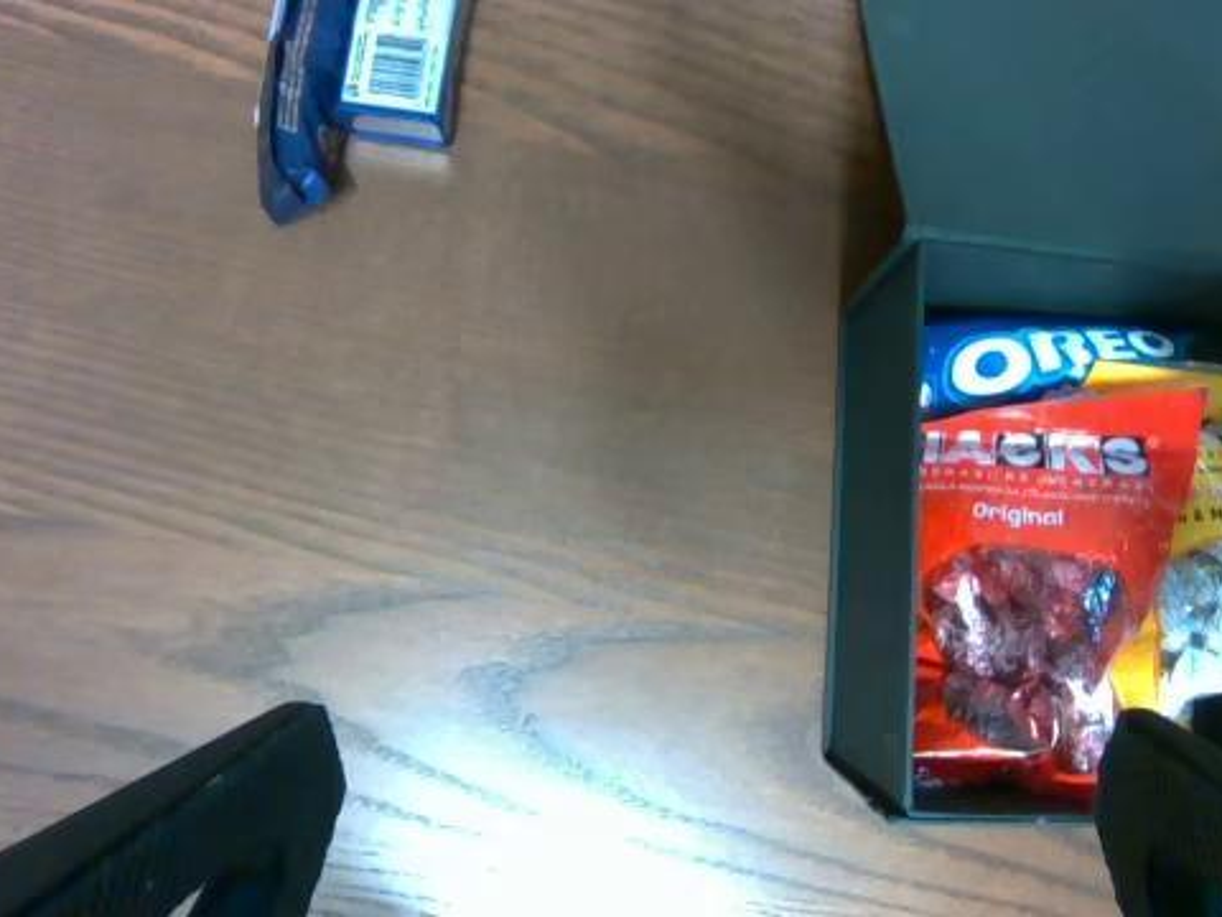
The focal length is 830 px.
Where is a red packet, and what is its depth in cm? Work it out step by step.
Pixel: (1052, 475)
Edge pixels: (1054, 792), (1064, 400)
Size in the image = √((1064 - 1054)² + (792 - 400)²) = 392 px
Actual size ≈ 13.2 cm
Depth = focal length · actual size / size in the image = 830 · 13.2 / 392 = 27.9 cm
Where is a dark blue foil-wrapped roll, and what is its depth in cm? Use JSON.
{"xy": [301, 128], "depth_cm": 29.7}
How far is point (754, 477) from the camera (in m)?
0.331
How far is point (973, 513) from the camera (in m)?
0.286
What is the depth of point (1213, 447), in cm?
29.7
